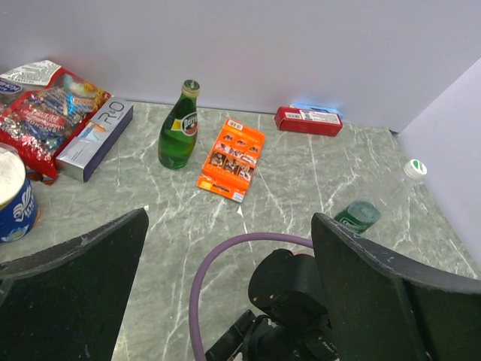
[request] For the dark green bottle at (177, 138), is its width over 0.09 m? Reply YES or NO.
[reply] NO.
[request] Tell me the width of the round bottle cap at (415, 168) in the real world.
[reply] 0.031 m.
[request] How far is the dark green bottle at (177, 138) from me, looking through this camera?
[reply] 0.519 m.
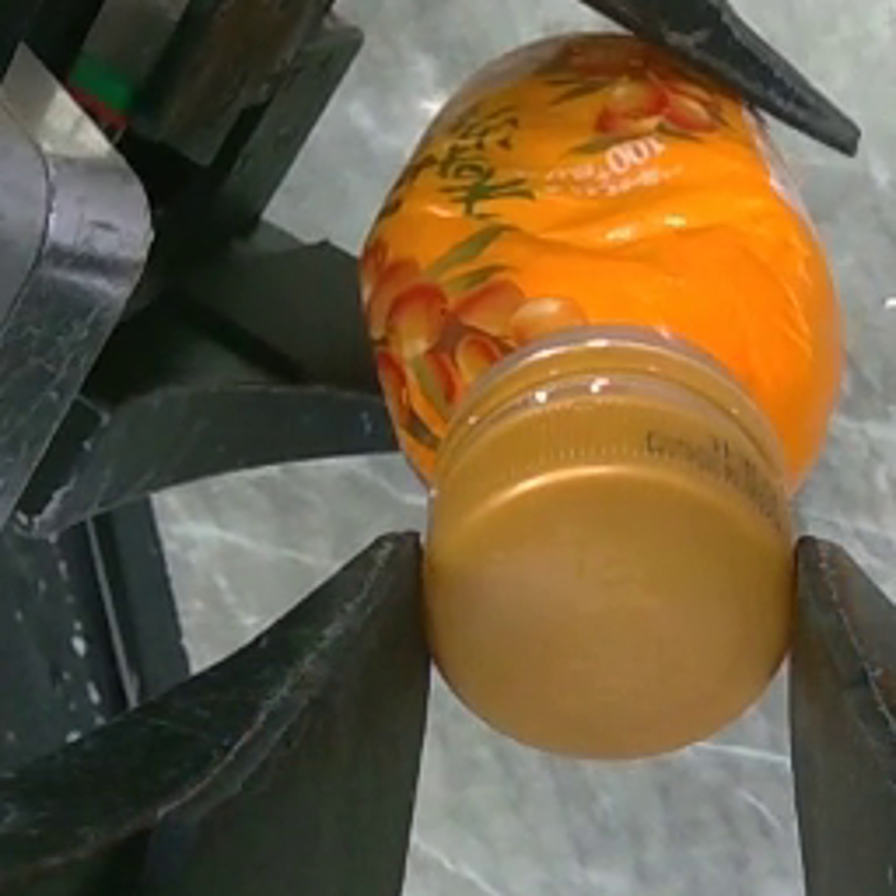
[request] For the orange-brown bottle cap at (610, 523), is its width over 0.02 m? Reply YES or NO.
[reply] YES.
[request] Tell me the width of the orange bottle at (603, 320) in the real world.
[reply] 0.060 m.
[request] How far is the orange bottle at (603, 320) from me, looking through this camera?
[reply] 0.162 m.
